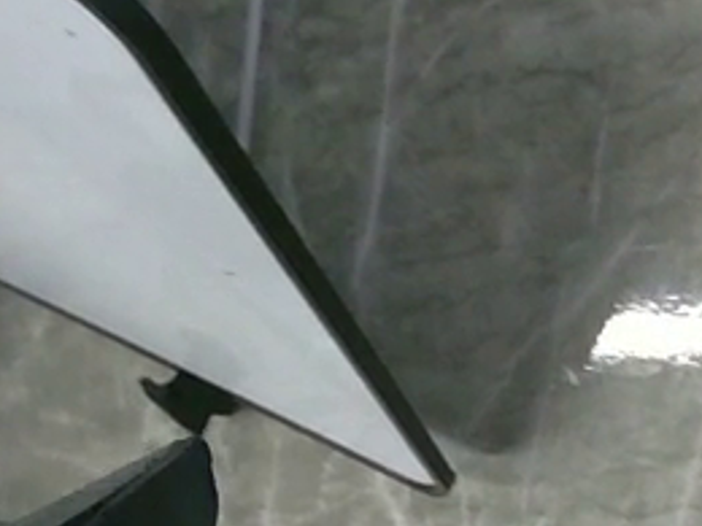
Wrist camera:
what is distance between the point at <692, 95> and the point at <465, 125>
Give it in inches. 2.9 in
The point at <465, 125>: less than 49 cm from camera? yes
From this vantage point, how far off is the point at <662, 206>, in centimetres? 28.4 cm
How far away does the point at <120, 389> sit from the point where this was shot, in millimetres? 453 mm
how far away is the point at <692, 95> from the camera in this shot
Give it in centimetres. 27.3 cm
